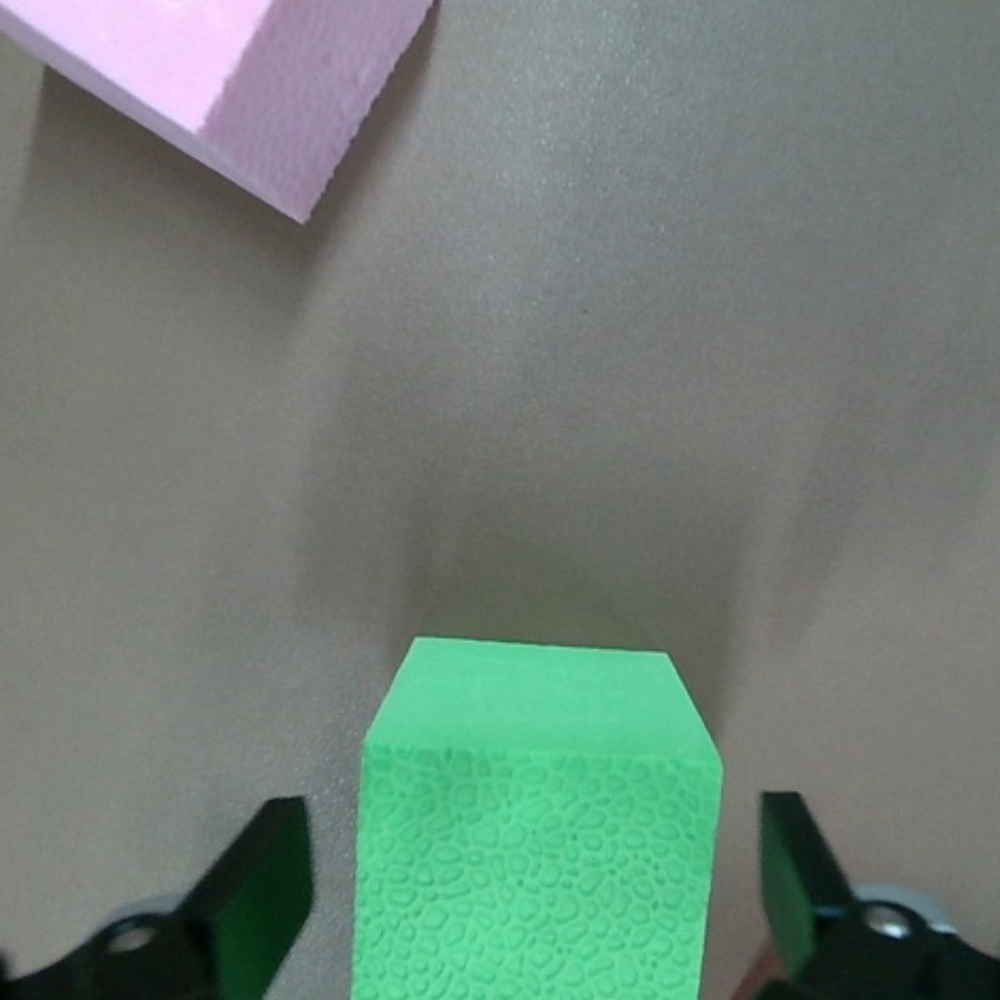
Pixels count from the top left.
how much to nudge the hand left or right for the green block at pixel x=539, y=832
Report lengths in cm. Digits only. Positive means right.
+0.2
